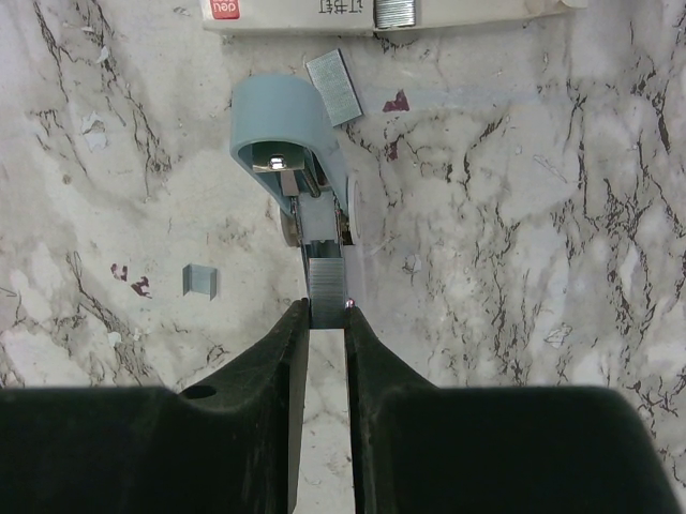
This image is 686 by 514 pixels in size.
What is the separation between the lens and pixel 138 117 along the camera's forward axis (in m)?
0.164

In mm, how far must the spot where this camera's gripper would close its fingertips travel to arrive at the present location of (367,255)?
35

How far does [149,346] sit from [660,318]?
8.86 inches

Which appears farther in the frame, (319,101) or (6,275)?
(6,275)

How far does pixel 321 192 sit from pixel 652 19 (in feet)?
0.397

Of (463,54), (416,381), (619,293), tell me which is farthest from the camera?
(619,293)

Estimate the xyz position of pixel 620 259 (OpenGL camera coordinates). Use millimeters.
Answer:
(106, 0, -162)

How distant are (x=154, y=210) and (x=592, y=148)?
17.2 cm

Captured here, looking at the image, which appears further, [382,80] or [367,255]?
[367,255]

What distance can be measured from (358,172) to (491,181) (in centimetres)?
5.0

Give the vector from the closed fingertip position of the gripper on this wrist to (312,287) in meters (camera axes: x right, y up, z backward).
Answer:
(-0.006, 0.010, -0.001)

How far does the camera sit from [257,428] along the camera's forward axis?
66 mm

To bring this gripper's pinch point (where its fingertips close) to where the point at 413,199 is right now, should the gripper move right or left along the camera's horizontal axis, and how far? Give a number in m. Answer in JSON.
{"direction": "right", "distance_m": 0.032}

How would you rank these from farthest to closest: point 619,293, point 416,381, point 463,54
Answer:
point 619,293 > point 463,54 > point 416,381

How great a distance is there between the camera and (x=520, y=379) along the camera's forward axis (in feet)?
0.606

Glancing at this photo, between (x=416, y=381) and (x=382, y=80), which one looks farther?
(x=382, y=80)

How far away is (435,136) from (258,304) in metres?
0.102

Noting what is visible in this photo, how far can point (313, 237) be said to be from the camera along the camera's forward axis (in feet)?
0.503

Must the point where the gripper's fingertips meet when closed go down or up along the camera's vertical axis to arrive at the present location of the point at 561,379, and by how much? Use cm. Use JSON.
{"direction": "down", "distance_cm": 3.3}

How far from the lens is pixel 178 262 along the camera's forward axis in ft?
0.603

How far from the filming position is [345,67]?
145 millimetres

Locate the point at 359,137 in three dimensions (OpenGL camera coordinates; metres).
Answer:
(0.005, 0.046, -0.157)

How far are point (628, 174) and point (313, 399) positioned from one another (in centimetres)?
16.2

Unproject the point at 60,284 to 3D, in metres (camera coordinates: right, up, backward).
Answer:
(-0.134, -0.011, -0.195)

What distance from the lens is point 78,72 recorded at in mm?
160

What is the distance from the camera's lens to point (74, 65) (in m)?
0.160

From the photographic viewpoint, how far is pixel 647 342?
172 mm
